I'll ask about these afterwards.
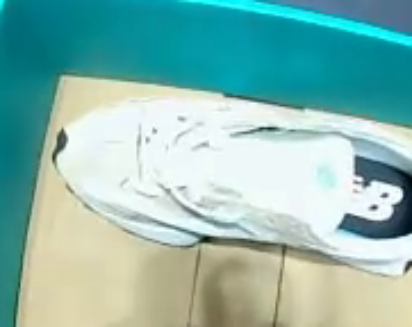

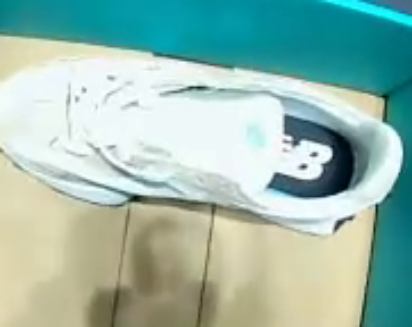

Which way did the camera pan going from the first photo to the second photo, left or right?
Right
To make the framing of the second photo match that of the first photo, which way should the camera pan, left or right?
Left
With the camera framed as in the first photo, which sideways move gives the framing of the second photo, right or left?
Right
